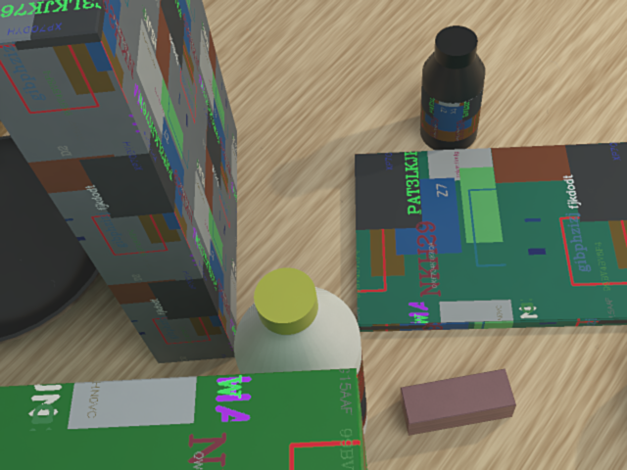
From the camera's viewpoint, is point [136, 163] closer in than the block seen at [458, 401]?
Yes
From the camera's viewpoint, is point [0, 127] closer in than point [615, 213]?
No
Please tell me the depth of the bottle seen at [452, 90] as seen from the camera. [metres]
0.572
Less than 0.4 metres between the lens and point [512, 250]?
No
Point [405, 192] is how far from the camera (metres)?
0.604
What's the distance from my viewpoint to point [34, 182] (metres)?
0.637
